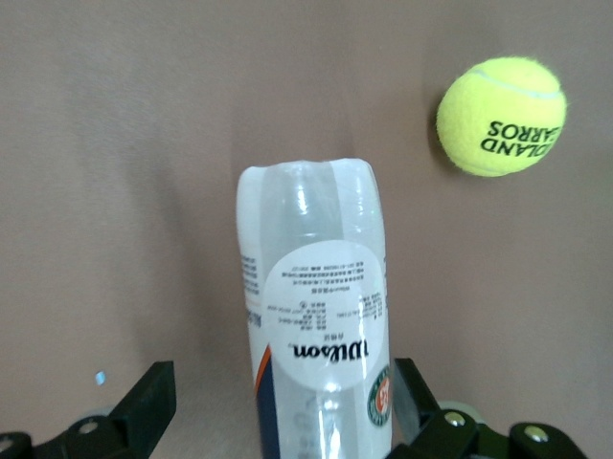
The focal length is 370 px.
From the camera's viewpoint, the farther of the surface at (385, 406) and the surface at (385, 215) is the surface at (385, 215).
The surface at (263, 426) lies at roughly 18 cm from the camera.
The 3D distance between the surface at (385, 406) and the surface at (385, 215) comes to 12 cm.
The surface at (314, 112) sits 22 cm from the camera.
The 3D distance between the surface at (314, 112) and the surface at (263, 426) comes to 18 cm.
Looking at the surface at (173, 84) and the surface at (394, 26), what sits nearer the lens is the surface at (173, 84).
